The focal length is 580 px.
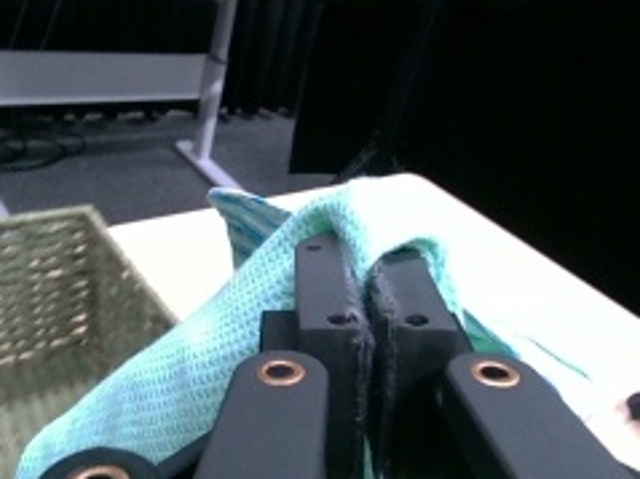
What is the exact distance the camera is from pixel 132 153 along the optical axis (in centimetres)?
205.6

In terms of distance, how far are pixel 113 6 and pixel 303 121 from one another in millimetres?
745

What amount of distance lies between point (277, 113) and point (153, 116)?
24.17 inches

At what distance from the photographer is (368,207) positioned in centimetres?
11.0

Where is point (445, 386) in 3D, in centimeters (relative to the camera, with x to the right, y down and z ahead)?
(1.6, 1.9, 7.4)

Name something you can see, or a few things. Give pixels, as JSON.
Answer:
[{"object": "green cloth", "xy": [188, 370]}]

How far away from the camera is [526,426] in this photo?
6.3 cm

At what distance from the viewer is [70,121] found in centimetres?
212.9

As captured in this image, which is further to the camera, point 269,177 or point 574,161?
point 269,177

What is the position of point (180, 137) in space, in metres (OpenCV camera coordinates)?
(-0.549, -0.400, 2.261)

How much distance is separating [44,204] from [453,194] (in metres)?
1.216

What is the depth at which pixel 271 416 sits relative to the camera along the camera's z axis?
0.209 ft

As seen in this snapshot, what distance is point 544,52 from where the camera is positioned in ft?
4.848

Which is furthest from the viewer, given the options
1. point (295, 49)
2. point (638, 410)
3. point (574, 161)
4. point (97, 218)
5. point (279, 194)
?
point (295, 49)

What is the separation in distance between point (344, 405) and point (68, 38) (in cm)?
203.8

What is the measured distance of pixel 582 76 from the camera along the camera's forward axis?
1399 mm

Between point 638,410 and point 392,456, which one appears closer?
point 392,456

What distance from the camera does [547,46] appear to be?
57.78 inches
